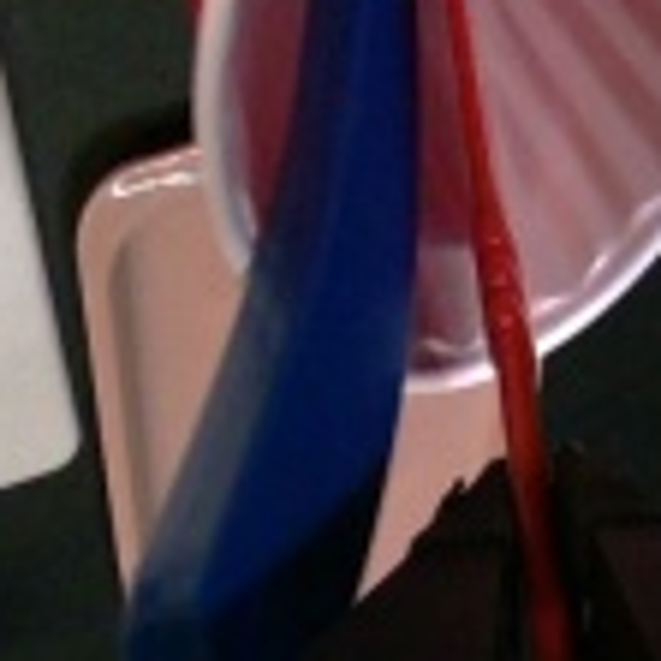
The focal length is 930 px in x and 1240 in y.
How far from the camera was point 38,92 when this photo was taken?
0.247 metres

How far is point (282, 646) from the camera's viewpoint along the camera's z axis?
12.0 cm

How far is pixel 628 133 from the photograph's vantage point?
188mm

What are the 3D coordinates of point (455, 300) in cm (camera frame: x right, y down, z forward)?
(2.4, -0.4, 17.7)

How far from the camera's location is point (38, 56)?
0.794 feet

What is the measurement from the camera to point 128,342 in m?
0.292

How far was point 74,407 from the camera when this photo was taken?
298 mm

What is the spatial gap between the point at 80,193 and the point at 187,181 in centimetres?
2.8

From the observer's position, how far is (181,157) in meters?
0.265

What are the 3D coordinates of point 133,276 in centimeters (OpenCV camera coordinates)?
(-5.5, -1.1, 28.1)

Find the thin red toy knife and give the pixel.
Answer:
(503,348)

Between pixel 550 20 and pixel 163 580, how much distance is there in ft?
0.430

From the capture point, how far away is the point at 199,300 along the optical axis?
0.963 ft
